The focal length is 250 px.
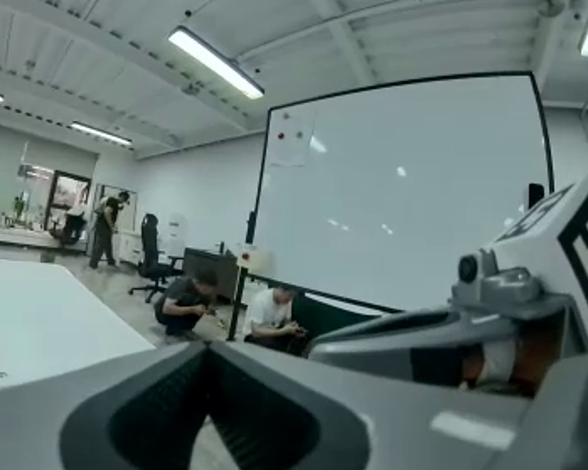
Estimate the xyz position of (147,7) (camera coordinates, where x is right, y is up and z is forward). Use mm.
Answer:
(-985, 1799, 1319)

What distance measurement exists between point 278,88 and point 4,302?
2.945 meters

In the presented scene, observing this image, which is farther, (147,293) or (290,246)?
(147,293)

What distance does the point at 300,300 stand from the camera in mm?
2254

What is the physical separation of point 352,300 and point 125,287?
123.29 inches

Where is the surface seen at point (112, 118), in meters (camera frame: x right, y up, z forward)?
(-2.682, 1.843, 2.982)

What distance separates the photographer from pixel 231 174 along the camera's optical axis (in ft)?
12.078

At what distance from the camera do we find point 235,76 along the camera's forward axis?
1928 mm

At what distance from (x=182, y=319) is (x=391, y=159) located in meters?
1.695

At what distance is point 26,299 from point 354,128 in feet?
4.850

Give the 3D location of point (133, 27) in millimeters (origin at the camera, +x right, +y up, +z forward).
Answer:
(-1227, 1821, 1488)

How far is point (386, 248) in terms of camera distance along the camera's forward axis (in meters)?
0.865

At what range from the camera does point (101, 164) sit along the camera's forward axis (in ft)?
11.474

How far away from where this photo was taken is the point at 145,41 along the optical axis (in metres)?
1.684

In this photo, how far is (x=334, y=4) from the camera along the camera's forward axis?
1431 mm

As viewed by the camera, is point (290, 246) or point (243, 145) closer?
point (290, 246)

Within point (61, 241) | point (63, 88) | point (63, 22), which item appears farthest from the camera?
point (61, 241)

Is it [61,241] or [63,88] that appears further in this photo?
[61,241]

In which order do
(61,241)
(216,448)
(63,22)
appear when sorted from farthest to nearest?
(61,241), (63,22), (216,448)

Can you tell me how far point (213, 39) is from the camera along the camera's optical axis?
1784 mm

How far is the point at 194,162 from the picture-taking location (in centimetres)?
399.3

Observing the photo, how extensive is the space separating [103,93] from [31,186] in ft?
7.240

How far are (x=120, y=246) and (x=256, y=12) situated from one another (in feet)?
13.492
